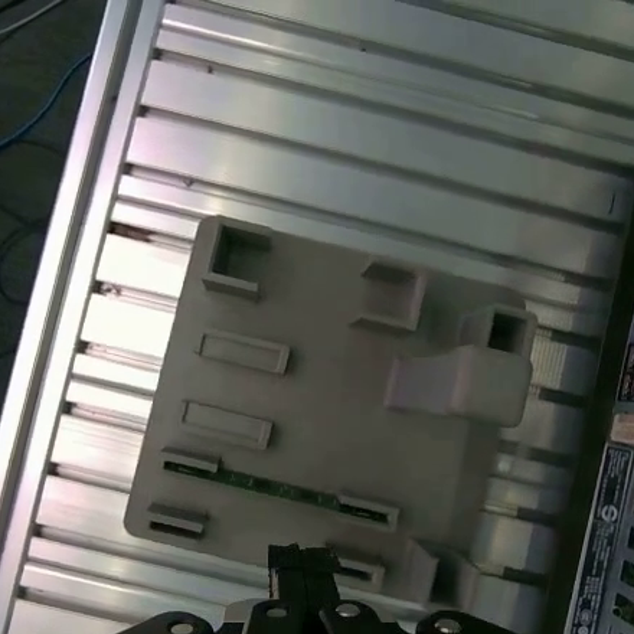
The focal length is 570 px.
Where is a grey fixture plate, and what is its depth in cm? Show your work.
Position in the image: (311, 391)
Edges: (161, 371), (497, 457)
Span in pixels = sqrt((497 - 161)**2 + (457 - 371)**2) = 347 px
Actual span ~ 22.0 cm
Distance = focal length * actual span / span in pixels = 570 * 22.0 / 347 = 36.1 cm
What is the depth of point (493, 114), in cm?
37.8
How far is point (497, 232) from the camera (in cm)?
37.5
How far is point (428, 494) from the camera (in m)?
0.36
